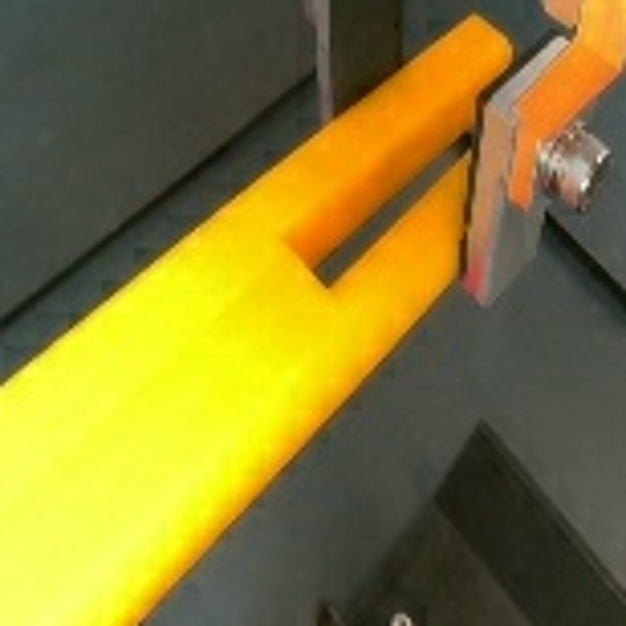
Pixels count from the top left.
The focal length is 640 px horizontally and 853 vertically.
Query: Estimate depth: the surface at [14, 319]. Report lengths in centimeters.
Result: Approximately 36.5 centimeters.
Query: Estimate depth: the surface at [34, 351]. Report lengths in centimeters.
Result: Approximately 35.8 centimeters.
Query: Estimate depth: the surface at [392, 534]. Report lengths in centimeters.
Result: Approximately 31.4 centimeters.
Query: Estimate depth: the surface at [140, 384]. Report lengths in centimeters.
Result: Approximately 10.9 centimeters.
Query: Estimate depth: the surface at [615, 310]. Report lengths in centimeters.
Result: Approximately 35.8 centimeters.
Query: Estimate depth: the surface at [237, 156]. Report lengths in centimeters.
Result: Approximately 40.7 centimeters.
